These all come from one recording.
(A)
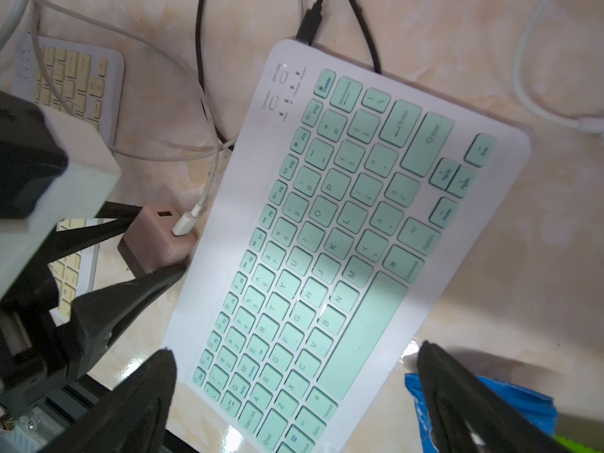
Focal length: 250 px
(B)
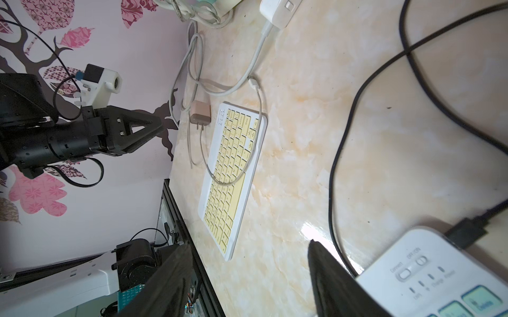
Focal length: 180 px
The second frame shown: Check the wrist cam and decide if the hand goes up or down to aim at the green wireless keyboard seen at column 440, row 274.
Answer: down
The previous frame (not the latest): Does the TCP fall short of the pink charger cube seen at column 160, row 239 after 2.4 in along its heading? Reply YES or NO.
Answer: YES
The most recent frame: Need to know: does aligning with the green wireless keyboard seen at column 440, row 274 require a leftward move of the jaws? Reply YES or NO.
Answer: NO
